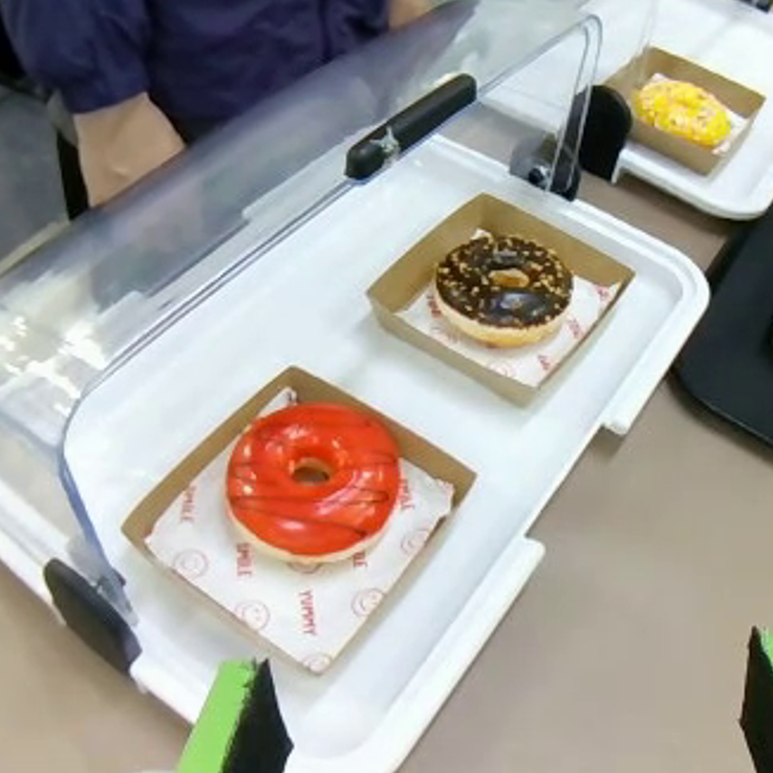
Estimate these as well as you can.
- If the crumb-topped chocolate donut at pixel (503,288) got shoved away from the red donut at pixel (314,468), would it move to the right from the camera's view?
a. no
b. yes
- b
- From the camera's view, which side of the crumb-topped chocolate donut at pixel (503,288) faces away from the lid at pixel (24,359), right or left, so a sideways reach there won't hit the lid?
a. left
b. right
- b
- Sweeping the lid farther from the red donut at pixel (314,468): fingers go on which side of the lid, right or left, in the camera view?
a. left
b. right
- b
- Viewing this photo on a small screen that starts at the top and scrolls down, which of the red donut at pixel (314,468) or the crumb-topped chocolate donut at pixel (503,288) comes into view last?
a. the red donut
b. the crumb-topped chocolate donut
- a
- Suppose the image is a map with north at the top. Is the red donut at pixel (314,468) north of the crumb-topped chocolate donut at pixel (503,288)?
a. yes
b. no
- b
